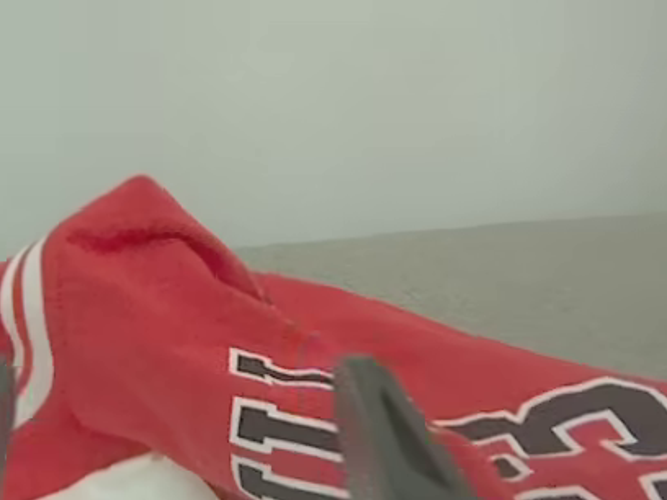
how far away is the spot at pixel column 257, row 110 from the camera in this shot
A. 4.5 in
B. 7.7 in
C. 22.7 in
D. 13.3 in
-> C. 22.7 in
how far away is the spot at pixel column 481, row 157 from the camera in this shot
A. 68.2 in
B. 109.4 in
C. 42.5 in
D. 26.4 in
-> D. 26.4 in
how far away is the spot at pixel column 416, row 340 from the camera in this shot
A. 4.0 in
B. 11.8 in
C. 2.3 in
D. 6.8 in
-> B. 11.8 in
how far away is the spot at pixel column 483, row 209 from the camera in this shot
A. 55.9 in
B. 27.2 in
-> B. 27.2 in
